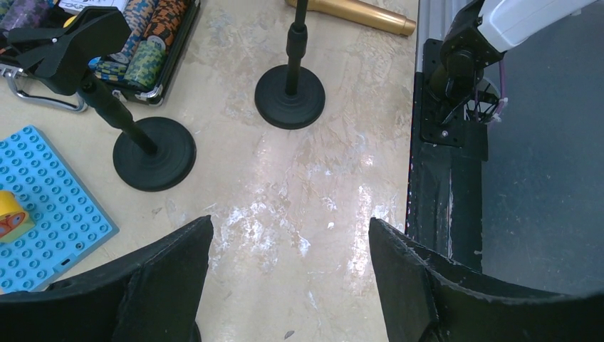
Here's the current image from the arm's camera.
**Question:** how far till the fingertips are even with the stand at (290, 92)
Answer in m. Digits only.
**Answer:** 0.318

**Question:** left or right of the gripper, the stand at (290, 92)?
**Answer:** left

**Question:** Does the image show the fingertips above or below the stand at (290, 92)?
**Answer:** below

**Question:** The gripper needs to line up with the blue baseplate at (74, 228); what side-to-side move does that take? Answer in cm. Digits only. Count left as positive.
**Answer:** +28.2

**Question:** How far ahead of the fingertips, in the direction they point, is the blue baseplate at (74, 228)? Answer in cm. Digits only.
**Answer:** 12.1

